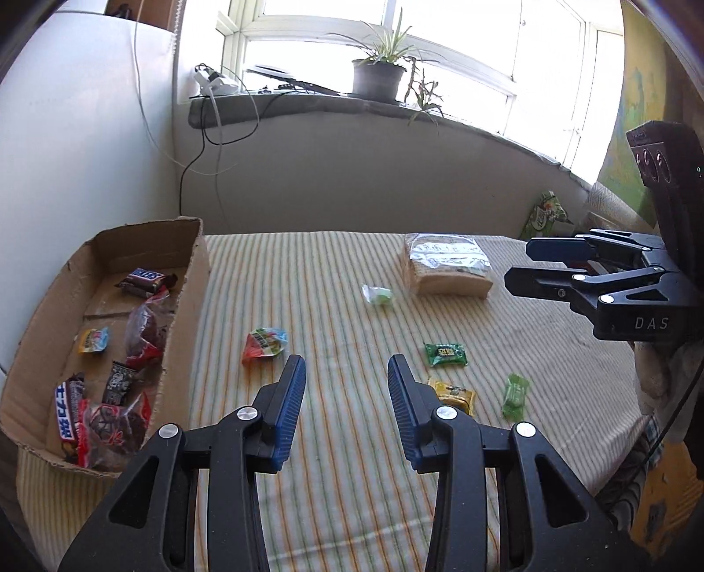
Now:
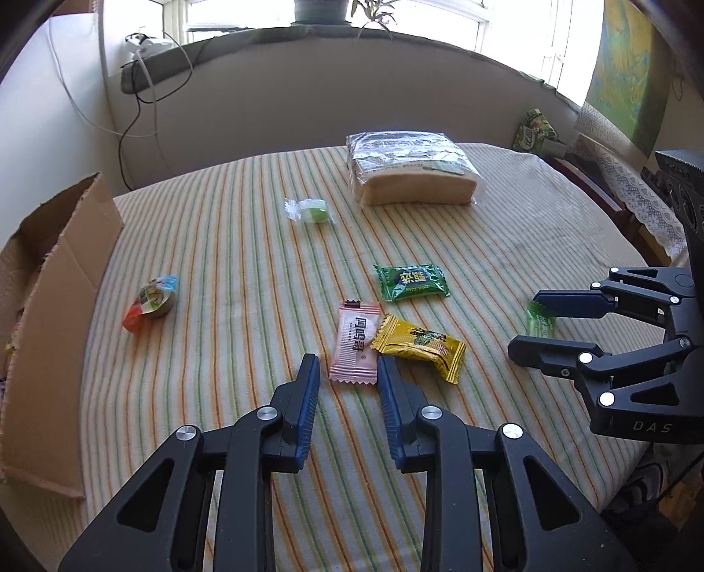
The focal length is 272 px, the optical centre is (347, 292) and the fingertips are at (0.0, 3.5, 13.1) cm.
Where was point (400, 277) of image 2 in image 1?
[438, 351]
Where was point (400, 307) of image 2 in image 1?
[437, 371]
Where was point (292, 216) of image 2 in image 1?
[368, 299]
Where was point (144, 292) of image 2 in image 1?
[261, 338]
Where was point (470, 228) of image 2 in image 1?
[484, 316]
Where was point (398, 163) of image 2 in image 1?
[442, 267]
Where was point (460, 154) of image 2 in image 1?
[483, 259]
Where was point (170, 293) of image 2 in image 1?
[285, 344]
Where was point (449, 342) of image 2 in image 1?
[467, 393]
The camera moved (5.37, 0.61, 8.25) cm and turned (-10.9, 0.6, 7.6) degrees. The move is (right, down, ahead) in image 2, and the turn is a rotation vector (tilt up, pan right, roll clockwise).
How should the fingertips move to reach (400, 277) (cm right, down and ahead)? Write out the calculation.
In image 1: (438, 351)
Lens distortion: too large to triangulate
Depth by eye ~ 16.3 cm
Right of the camera = (x - centre x) * depth / focal length = (400 - 347) * 16.3 / 272 = 3.2 cm
Down from the camera = (y - centre y) * depth / focal length = (277 - 292) * 16.3 / 272 = -0.9 cm
Offset = (right, down, depth) - fingertips = (3.2, -0.9, 16.3) - (0.0, 3.5, 13.1) = (3.2, -4.4, 3.2) cm
Between the fingers? no
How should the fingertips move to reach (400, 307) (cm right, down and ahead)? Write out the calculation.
In image 1: (437, 371)
Lens distortion: too large to triangulate
Depth by eye ~ 15.3 cm
Right of the camera = (x - centre x) * depth / focal length = (400 - 347) * 15.3 / 272 = 3.0 cm
Down from the camera = (y - centre y) * depth / focal length = (307 - 292) * 15.3 / 272 = 0.8 cm
Offset = (right, down, depth) - fingertips = (3.0, 0.8, 15.3) - (0.0, 3.5, 13.1) = (3.0, -2.7, 2.2) cm
Between the fingers? no
